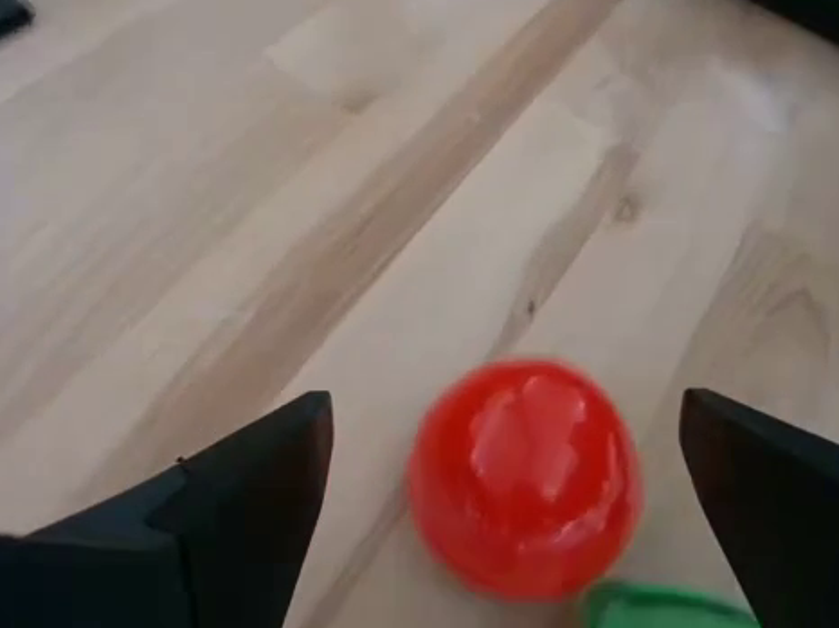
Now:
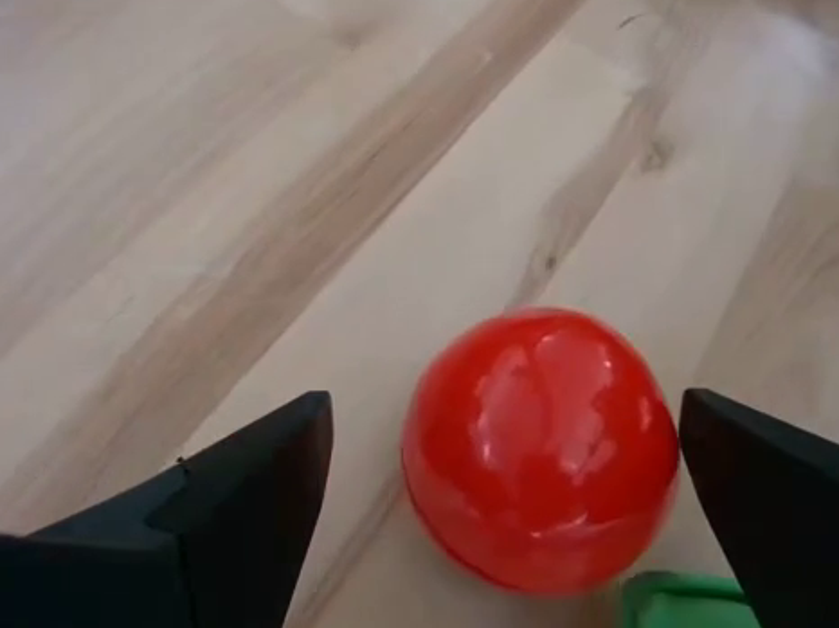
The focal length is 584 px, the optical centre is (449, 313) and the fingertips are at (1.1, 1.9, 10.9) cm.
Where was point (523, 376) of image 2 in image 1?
[510, 414]
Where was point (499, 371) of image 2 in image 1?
[491, 409]
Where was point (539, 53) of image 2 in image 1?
[522, 114]
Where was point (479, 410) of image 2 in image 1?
[473, 442]
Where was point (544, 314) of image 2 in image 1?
[528, 364]
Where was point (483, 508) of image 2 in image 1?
[475, 524]
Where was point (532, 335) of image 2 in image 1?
[517, 380]
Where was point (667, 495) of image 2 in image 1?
[630, 518]
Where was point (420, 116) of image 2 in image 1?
[416, 174]
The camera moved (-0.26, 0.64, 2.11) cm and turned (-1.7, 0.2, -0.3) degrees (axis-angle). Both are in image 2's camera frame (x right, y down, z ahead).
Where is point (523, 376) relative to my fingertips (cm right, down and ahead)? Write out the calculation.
Same point in image 1: (510, 414)
Lens distortion: small
With the camera's turn undone = (510, 414) rotated by (1.7, -0.2, 0.3) degrees = (507, 397)
Disparity in y = 397 − 376 = 21 px
Pixels from centre = 397 − 313 = 84 px
Depth = (focal length × move down − pixels from centre × move ahead) / disparity = (584 × 0.64 − 84 × 2.11) / 21 = (373.76 − 177.24) / 21 = 196.52 / 21 = 9.4 cm
Right of the camera = (x − centre x) × depth / focal length = (523 − 449) × 9.4 / 584 = 1.2 cm
Down from the camera = (y − centre y) × depth / focal length = (376 − 313) × 9.4 / 584 = 1.0 cm
From the fingertips = (right, down, depth) − fingertips = (1.2, 1.0, 9.4) − (1.1, 1.9, 10.9) = (0.1, -0.9, -1.5) cm
Between the fingers? maybe
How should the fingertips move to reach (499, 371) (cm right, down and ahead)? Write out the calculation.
Same point in image 1: (491, 409)
Lens distortion: small
With the camera's turn undone = (491, 409) rotated by (1.7, -0.2, 0.3) degrees = (488, 391)
Disparity in y = 391 − 371 = 20 px
Pixels from centre = 391 − 313 = 78 px
Depth = (focal length × move down − pixels from centre × move ahead) / disparity = (584 × 0.64 − 78 × 2.11) / 20 = (373.76 − 164.58) / 20 = 209.18 / 20 = 10.5 cm
Right of the camera = (x − centre x) × depth / focal length = (499 − 449) × 10.5 / 584 = 0.9 cm
Down from the camera = (y − centre y) × depth / focal length = (371 − 313) × 10.5 / 584 = 1.0 cm
From the fingertips = (right, down, depth) − fingertips = (0.9, 1.0, 10.5) − (1.1, 1.9, 10.9) = (-0.2, -0.9, -0.4) cm
Between the fingers? yes
